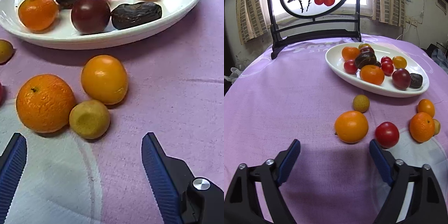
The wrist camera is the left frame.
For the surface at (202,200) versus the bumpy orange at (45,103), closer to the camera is the surface at (202,200).
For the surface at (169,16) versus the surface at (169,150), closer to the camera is the surface at (169,150).
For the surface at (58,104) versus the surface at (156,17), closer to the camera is the surface at (58,104).
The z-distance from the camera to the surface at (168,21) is 7.3 in.
